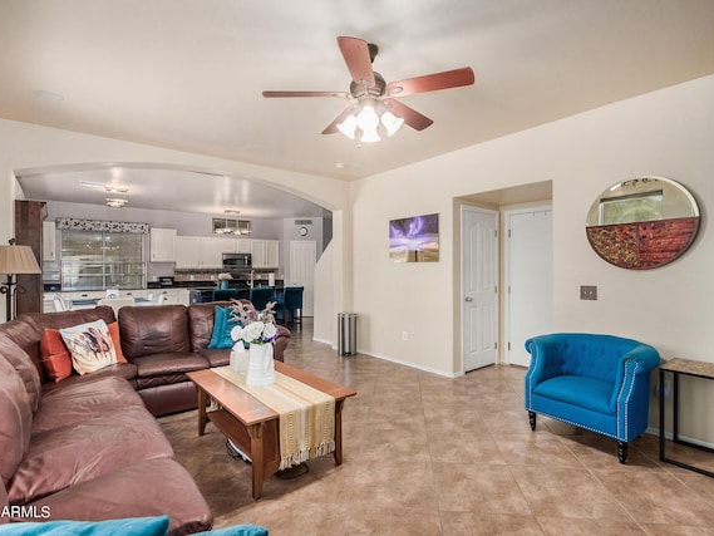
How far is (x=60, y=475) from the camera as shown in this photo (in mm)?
1528

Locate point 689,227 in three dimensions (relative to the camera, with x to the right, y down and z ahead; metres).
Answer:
(2.43, -0.29, 2.68)

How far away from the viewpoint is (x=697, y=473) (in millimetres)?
2305

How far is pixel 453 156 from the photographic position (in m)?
4.35

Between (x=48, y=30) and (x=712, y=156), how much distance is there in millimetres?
4331

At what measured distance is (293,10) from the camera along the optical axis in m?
1.95

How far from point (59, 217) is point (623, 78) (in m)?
8.98

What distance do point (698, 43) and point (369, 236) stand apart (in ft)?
12.8

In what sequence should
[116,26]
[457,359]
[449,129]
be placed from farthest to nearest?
[457,359]
[449,129]
[116,26]

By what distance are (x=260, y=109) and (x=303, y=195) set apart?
7.37 ft

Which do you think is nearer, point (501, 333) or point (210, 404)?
point (210, 404)

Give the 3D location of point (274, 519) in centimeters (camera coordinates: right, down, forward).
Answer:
(-43, 131, 195)

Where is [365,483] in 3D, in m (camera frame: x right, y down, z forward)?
(0.06, 1.31, 2.26)

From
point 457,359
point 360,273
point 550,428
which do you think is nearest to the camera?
point 550,428

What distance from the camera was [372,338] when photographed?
553 centimetres

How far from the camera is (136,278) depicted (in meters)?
8.10

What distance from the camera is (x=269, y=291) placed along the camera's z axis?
23.9 feet

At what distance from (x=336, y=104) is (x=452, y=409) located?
2.86m

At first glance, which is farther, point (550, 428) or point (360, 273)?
point (360, 273)

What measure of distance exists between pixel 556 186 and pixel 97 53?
3.70m

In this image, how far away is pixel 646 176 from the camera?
2902mm

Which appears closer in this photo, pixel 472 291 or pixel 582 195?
pixel 582 195

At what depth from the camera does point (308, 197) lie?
546 cm
